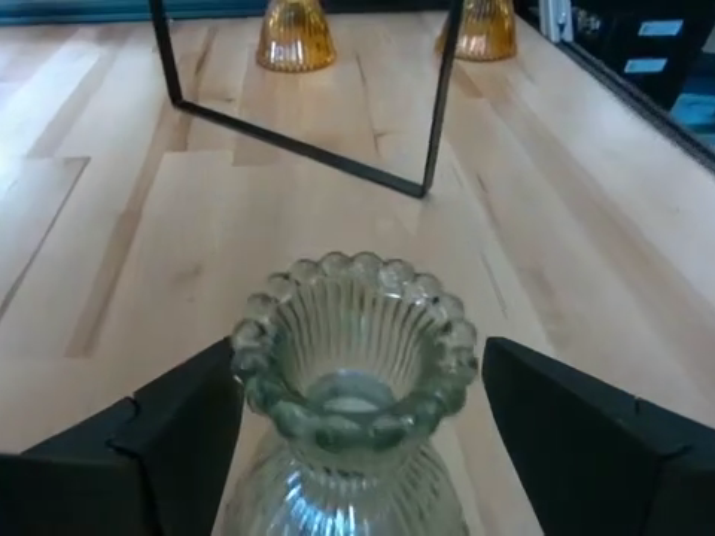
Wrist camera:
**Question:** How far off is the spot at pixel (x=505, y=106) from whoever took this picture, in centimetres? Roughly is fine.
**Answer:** about 40 centimetres

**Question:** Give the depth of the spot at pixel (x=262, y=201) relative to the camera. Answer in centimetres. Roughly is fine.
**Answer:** about 27 centimetres

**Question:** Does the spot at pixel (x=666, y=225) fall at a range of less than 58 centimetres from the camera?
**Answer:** yep

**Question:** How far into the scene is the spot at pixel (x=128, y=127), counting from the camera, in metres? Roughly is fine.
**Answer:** about 0.33 metres

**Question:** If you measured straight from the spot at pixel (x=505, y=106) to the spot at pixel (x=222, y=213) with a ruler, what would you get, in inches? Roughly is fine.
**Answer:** about 10 inches

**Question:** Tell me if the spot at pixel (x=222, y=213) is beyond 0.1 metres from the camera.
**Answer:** yep

